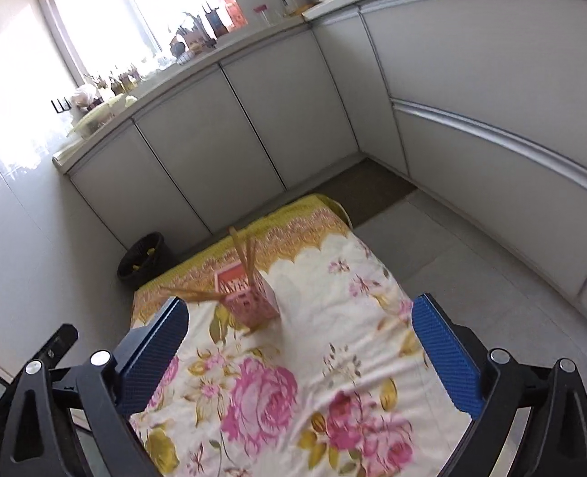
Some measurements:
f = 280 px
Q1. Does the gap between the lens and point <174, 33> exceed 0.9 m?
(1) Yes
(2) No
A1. (1) Yes

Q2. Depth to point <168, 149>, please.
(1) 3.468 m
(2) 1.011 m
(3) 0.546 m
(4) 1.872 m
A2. (2) 1.011 m

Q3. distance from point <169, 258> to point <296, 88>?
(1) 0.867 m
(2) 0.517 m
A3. (1) 0.867 m

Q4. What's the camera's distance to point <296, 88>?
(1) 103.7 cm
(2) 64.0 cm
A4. (1) 103.7 cm

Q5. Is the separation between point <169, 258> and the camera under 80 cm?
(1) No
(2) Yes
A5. (1) No

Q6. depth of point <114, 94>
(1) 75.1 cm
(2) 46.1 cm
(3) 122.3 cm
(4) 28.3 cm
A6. (3) 122.3 cm

